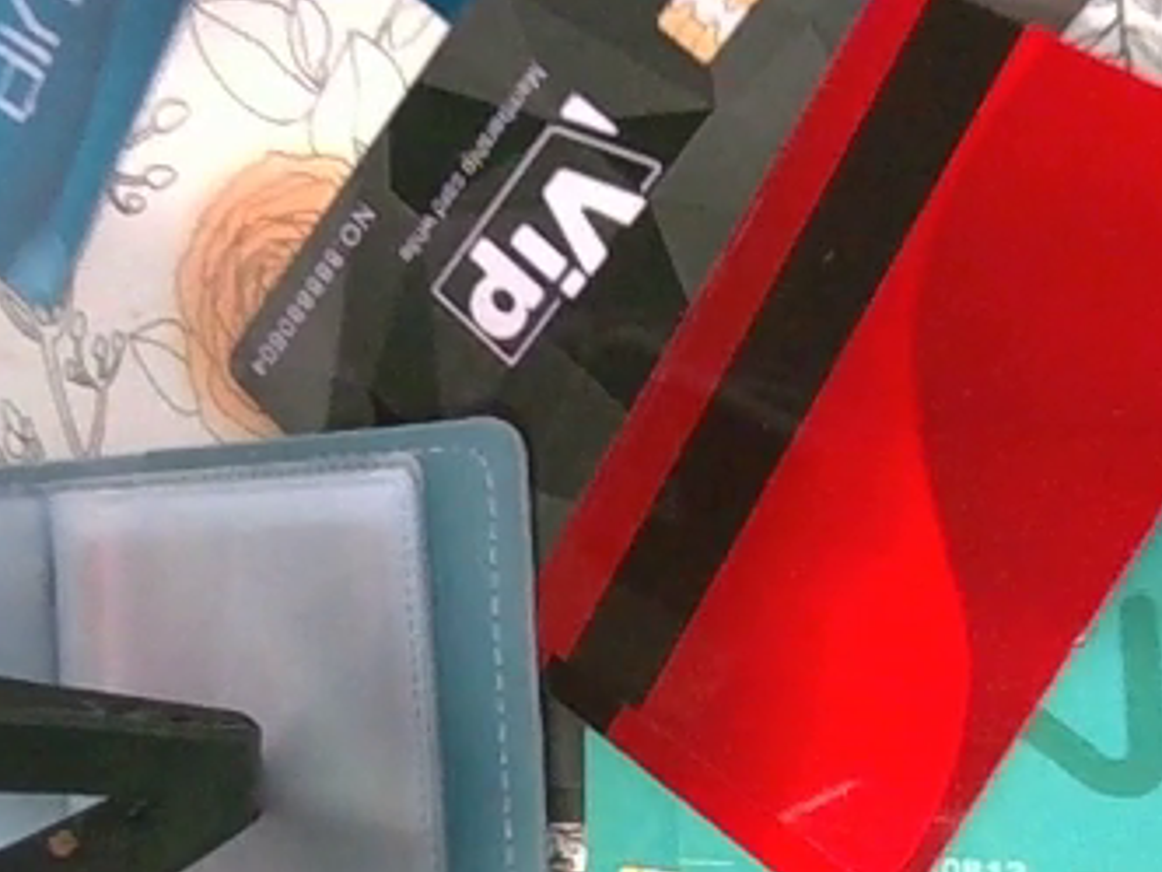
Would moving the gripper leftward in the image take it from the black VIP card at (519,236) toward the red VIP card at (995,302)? No.
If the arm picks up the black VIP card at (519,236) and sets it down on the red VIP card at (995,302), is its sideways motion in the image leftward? No.
